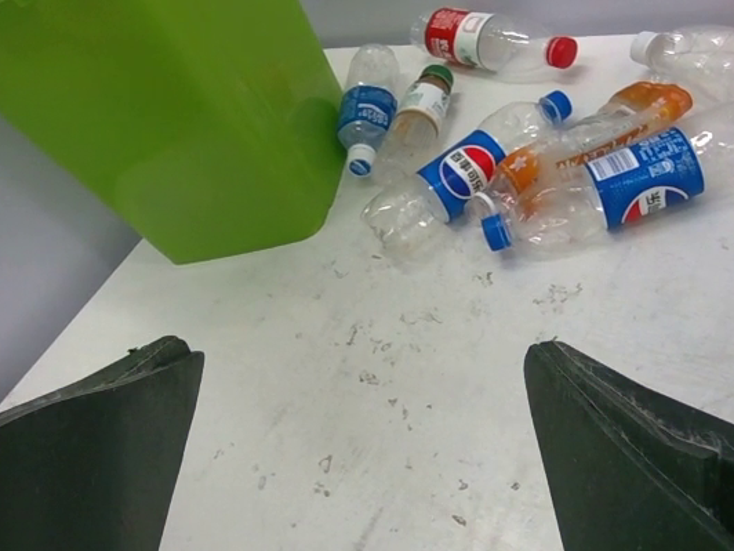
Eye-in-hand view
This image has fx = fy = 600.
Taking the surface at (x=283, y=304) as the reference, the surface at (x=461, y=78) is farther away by 11.3 centimetres.
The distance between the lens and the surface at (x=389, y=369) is 51.1 centimetres.
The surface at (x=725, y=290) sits 42.5 centimetres from the camera.
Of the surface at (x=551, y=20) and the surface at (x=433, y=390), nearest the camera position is the surface at (x=433, y=390).
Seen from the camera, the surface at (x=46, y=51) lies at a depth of 49.8 centimetres.
